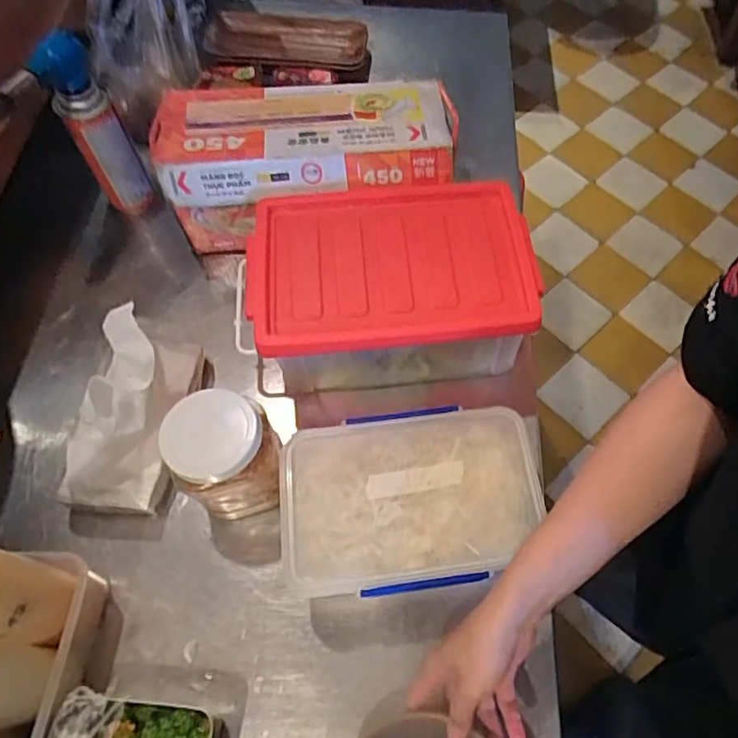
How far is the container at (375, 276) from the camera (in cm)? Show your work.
Edges: (242, 311), (543, 282)
True size ≈ 36.5 cm
Size in the image = √((543 − 242)² + (311 − 282)²) = 302 px
Focal length ≈ 580 px
Distance from the camera = focal length × true size / size in the image = 580 × 36.5 / 302 = 70.1 cm
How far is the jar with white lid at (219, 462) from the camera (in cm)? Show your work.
Edges: (220, 388), (220, 519)
True size ≈ 13.3 cm
Size in the image = 519 − 388 = 131 px
Distance from the camera = focal length × true size / size in the image = 580 × 13.3 / 131 = 58.9 cm
